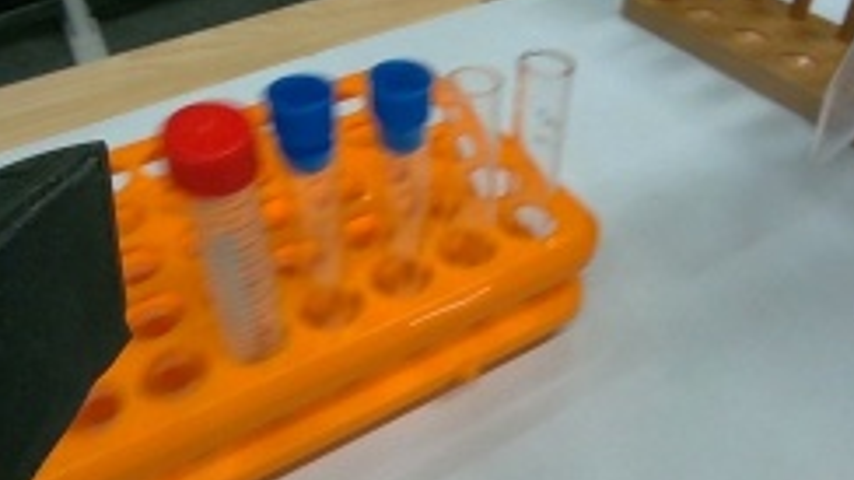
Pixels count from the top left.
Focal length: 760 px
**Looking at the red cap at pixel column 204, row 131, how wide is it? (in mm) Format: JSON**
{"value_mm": 18}

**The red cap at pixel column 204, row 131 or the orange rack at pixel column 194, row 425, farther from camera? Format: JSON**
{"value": "orange rack"}

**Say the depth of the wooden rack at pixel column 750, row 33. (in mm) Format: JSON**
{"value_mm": 397}

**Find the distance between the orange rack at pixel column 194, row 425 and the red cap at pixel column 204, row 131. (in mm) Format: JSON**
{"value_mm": 78}

